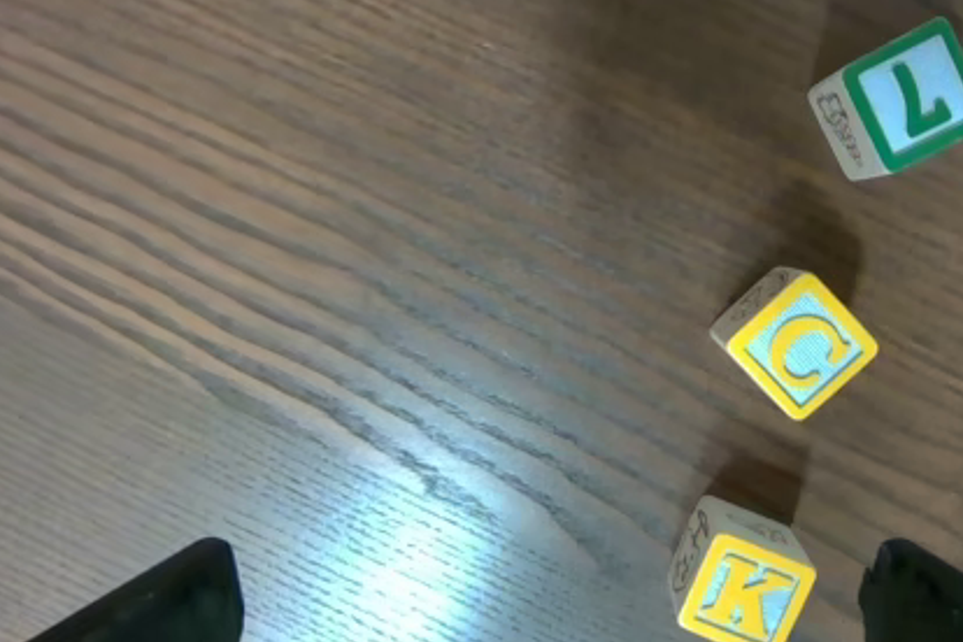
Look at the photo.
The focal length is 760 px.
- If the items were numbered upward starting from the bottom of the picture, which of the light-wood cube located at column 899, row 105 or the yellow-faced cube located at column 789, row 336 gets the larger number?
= the light-wood cube
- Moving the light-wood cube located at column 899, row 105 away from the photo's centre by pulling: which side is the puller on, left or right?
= right
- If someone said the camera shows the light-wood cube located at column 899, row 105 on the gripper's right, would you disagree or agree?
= agree
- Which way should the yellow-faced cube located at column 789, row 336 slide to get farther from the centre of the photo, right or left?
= right
